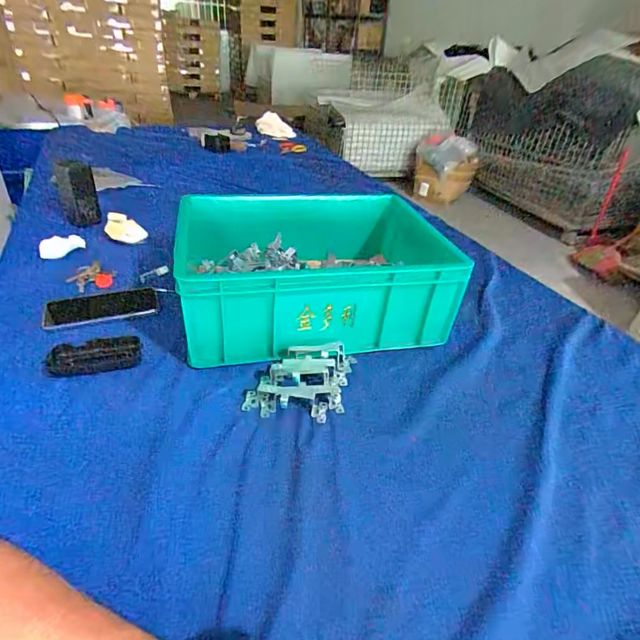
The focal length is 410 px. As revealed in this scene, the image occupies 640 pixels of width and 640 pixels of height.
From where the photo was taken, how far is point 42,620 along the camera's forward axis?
276 mm

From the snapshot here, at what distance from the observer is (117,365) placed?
55.7 cm

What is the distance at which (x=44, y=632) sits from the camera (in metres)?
0.270

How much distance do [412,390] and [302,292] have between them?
207 mm

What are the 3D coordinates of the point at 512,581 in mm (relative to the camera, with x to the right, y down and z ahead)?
(178, 242, 385)

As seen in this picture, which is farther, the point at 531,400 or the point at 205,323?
the point at 531,400

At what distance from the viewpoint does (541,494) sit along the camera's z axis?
18.16 inches

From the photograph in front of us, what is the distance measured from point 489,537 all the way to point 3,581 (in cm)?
41.6

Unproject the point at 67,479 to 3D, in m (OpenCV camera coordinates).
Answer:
(-0.279, 0.176, 0.451)

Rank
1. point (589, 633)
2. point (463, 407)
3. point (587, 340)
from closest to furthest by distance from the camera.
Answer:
point (589, 633), point (463, 407), point (587, 340)

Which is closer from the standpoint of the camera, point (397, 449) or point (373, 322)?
point (397, 449)

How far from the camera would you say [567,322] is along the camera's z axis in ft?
2.373

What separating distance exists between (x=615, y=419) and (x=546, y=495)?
0.189 meters

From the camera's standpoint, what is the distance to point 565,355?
658 mm

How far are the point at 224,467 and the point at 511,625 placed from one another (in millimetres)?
318

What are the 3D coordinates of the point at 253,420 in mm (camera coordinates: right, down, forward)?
(-85, 126, 516)

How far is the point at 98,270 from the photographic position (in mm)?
730

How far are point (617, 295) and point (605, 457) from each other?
7.595 feet

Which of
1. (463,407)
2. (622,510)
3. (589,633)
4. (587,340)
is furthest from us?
(587,340)

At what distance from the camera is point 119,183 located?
3.638 ft

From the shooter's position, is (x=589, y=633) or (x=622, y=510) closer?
(x=589, y=633)

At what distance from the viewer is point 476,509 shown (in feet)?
1.458

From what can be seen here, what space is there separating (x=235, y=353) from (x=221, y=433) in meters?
0.111
